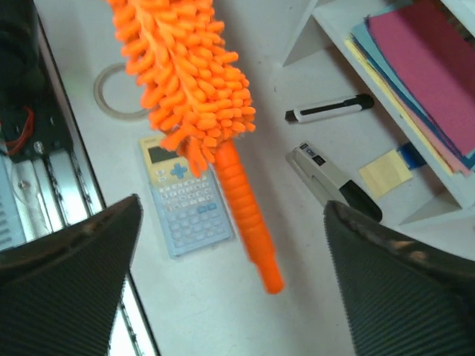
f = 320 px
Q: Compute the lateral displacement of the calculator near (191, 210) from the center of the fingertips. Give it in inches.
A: 2.2 inches left
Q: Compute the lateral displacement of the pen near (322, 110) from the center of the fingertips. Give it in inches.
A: 5.3 inches right
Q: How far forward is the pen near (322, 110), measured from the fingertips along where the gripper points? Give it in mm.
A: 308 millimetres
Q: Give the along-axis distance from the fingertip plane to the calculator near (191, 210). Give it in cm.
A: 13.0 centimetres
